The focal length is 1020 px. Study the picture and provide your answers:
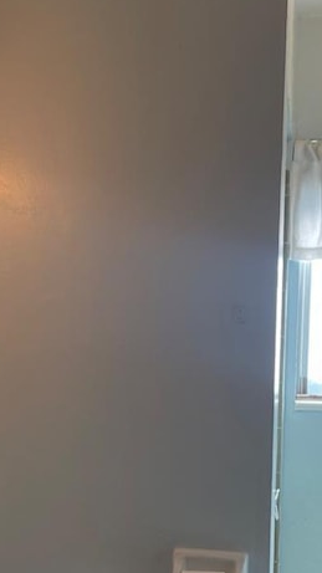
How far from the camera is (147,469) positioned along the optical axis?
2435mm

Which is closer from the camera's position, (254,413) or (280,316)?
(254,413)

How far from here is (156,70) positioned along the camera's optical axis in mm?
2459

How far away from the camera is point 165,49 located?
2458 mm

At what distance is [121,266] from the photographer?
246cm

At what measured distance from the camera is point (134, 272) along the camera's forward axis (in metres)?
2.45

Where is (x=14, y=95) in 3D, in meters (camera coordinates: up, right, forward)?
(0.45, -0.35, 2.50)

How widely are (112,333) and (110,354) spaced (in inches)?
2.0

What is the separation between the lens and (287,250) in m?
3.21

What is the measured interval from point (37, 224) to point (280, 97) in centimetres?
64

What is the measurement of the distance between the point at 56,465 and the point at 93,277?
470mm

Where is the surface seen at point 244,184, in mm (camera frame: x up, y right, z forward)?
(232, 193, 2416)

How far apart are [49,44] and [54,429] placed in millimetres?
917

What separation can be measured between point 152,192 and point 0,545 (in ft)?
3.11

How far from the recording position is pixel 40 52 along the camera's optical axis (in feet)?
8.18

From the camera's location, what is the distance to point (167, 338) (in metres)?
2.44

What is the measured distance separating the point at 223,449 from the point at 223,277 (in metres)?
0.41

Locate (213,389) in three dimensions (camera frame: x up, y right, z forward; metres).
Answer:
(-0.25, 0.12, 2.42)

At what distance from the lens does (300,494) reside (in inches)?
132

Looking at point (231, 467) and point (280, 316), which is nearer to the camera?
point (231, 467)
